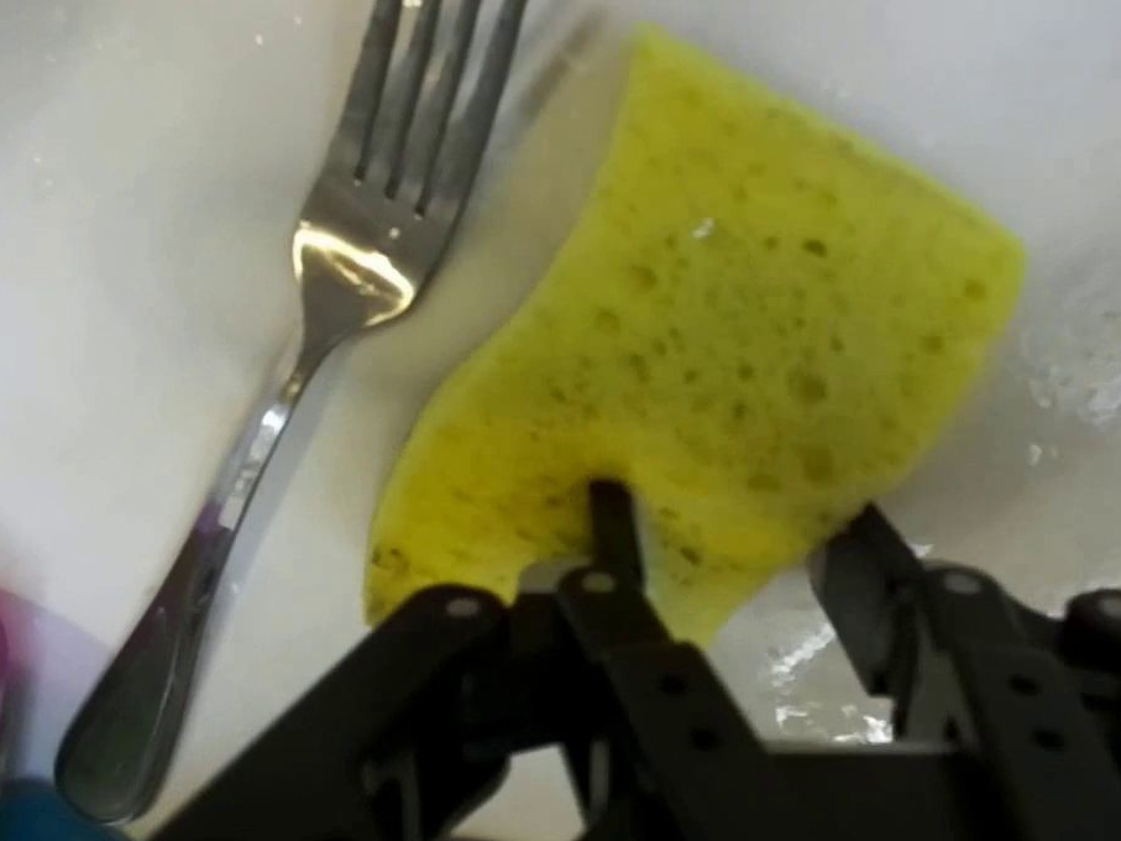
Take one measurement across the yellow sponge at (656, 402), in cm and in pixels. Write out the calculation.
Real size ~ 6.9 cm
Edge pixels: (511, 319), (853, 514)
Size in pixels = sqrt((853 - 511)**2 + (514 - 319)**2) = 394 px
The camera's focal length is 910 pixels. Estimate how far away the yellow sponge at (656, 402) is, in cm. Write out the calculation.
Distance = focal length * real size / size in pixels = 910 * 6.9 / 394 = 15.9 cm
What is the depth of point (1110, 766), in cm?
8.5
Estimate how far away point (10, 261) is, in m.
0.179
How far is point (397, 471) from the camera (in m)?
0.171
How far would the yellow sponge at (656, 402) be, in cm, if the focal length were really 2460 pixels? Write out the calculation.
Distance = focal length * real size / size in pixels = 2460 * 6.9 / 394 = 43.1 cm
